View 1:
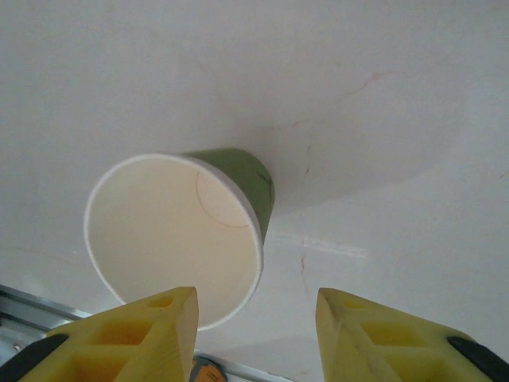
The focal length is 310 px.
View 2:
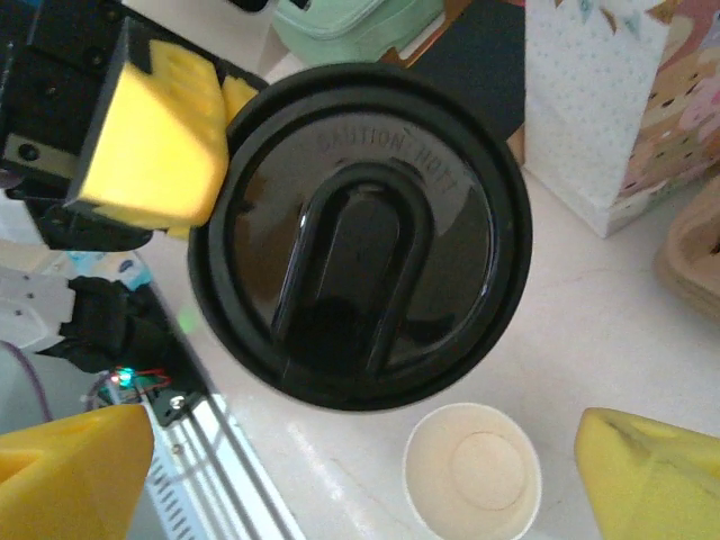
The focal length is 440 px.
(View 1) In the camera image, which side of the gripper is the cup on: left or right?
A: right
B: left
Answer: B
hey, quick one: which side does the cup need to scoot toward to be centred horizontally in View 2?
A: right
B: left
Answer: B
